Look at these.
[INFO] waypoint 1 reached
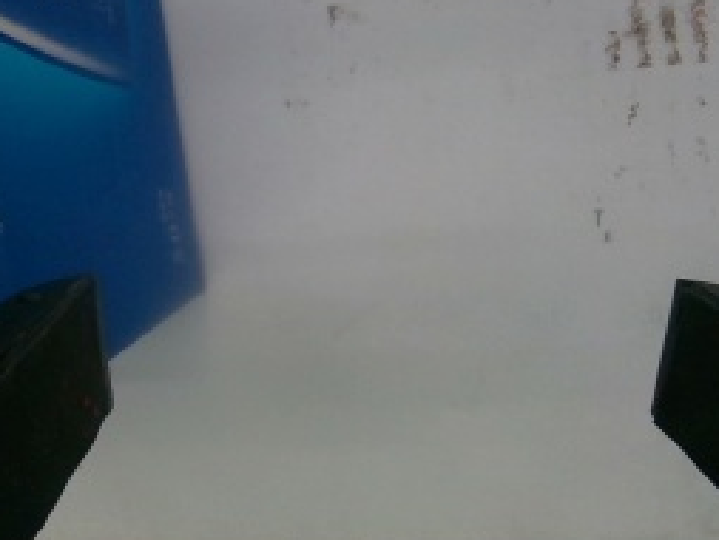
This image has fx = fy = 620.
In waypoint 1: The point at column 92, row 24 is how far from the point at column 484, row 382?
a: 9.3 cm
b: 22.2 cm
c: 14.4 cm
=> b
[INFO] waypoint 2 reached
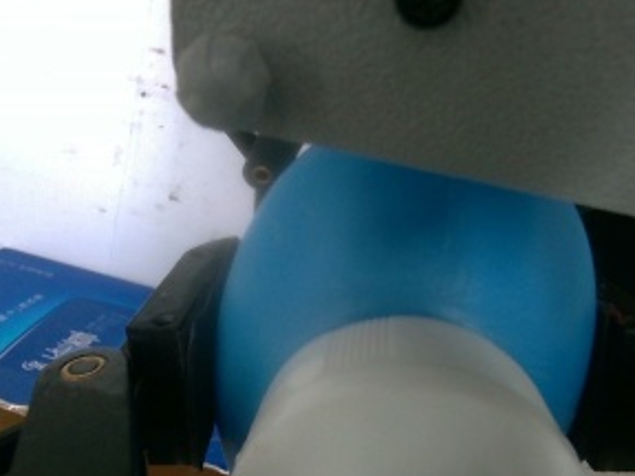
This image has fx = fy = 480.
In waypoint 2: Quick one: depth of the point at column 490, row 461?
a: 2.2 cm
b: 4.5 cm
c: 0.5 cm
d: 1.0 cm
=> b
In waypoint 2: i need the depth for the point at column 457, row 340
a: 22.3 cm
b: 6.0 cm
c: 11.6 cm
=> b
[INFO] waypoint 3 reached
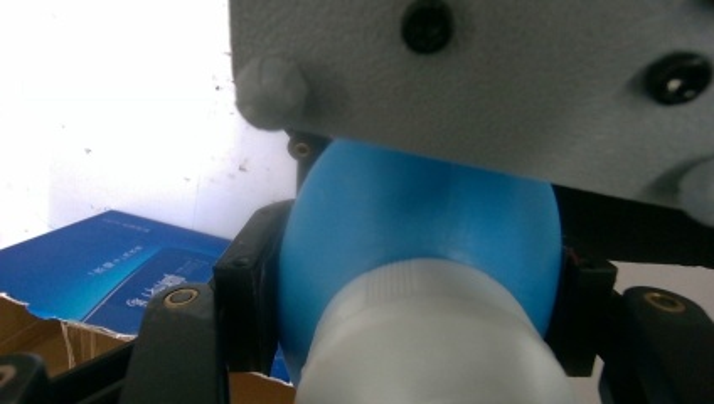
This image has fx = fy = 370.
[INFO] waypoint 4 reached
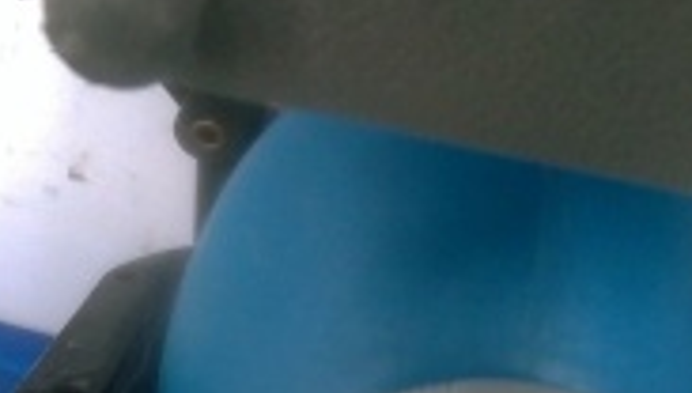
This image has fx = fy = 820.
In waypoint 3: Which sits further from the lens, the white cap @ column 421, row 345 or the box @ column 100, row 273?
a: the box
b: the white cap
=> a
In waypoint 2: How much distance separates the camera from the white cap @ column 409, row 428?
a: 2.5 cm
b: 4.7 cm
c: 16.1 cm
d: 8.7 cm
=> b
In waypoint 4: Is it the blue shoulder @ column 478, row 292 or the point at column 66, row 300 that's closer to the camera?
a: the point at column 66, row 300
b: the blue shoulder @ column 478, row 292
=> b
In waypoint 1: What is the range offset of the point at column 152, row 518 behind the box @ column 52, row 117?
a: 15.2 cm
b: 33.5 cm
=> a
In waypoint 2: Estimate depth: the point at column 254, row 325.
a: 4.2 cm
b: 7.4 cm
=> b
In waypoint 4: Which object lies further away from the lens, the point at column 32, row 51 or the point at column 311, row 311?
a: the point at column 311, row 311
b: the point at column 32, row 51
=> b
